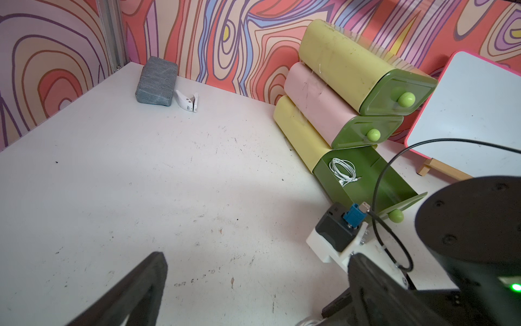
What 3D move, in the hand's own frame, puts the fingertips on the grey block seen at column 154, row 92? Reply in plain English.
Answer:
Using the gripper's own axes, the move from the fingertips to the grey block seen at column 154, row 92 is 22.4 cm to the left, 3.4 cm up and 34.0 cm forward.
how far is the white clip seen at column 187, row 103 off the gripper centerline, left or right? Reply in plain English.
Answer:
Measured left/right from the fingertips, the white clip seen at column 187, row 103 sits 16.6 cm to the left.
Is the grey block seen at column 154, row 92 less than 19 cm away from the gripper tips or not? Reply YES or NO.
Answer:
NO.
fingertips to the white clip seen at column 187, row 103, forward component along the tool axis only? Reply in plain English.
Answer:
Moving straight along its axis, the tool tip reaches the level of the white clip seen at column 187, row 103 after 35.5 cm.
